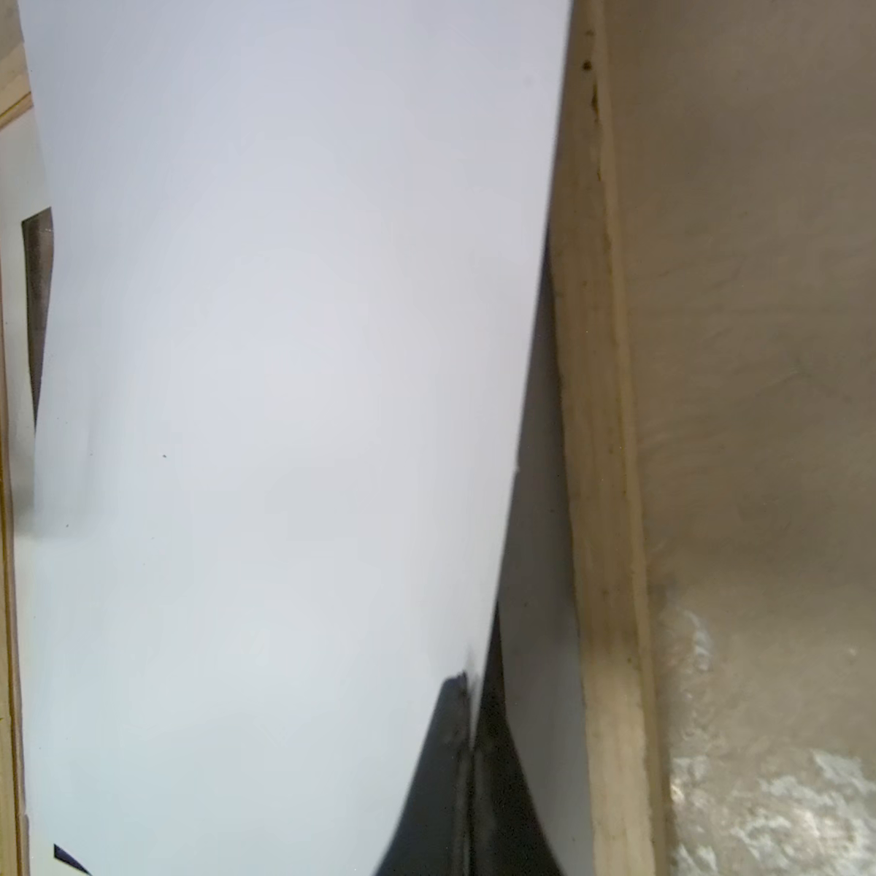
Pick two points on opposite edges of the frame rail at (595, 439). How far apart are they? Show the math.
Real span ≈ 1.7 cm
Edge pixels: (563, 442), (634, 437)
Span in pixels = √((634 − 563)² + (442 − 437)²) = 71 px
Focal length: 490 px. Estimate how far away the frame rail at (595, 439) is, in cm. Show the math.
Distance = focal length × real span ÷ span in pixels = 490 × 1.7 ÷ 71 = 11.7 cm
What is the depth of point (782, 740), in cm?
11.6
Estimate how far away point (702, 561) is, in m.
0.124
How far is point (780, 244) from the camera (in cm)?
11.5
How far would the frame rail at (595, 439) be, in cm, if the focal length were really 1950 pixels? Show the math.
Distance = focal length × real span ÷ span in pixels = 1950 × 1.7 ÷ 71 = 46.7 cm
